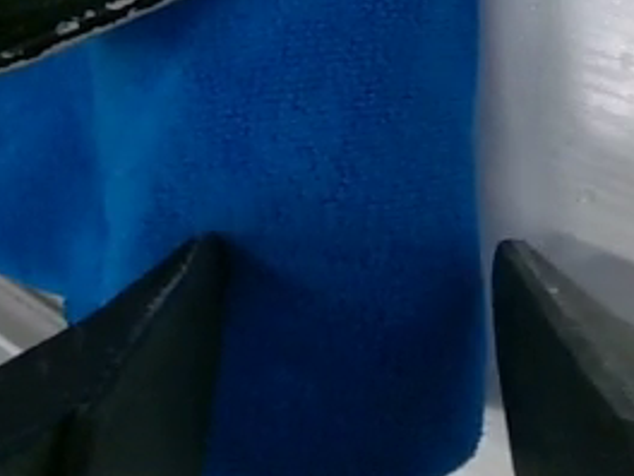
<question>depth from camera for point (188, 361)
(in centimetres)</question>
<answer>12.2 centimetres</answer>
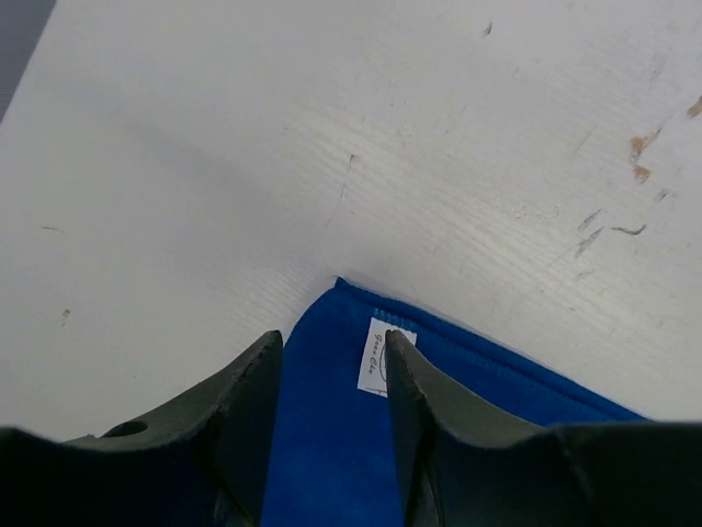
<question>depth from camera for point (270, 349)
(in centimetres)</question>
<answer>12.4 centimetres</answer>
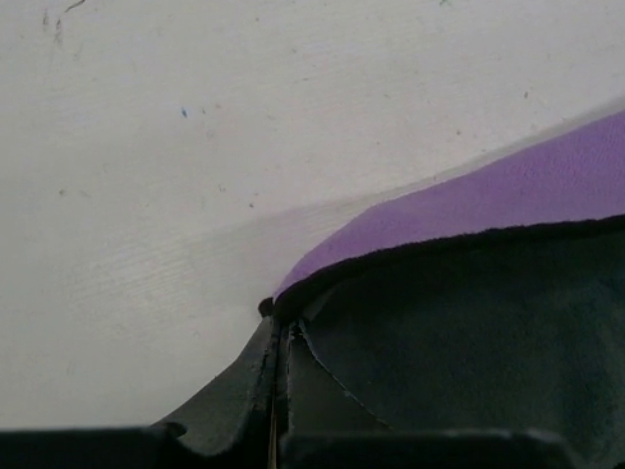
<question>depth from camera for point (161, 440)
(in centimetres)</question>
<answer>3.4 centimetres</answer>
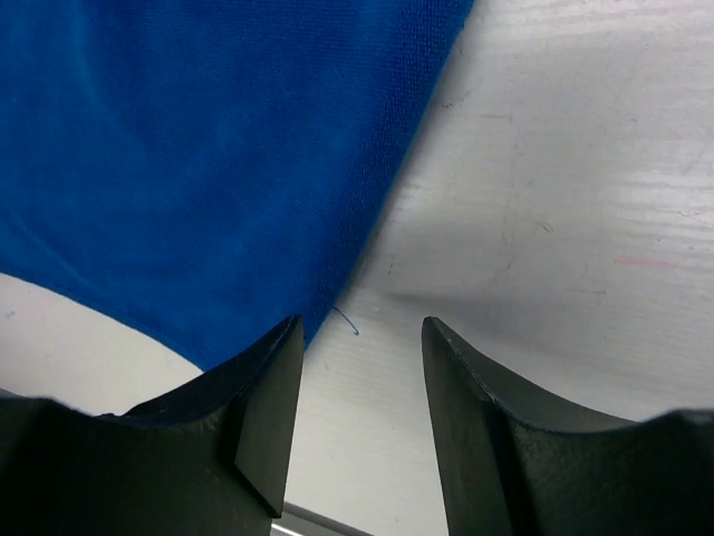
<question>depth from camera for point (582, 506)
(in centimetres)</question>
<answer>4.8 centimetres</answer>
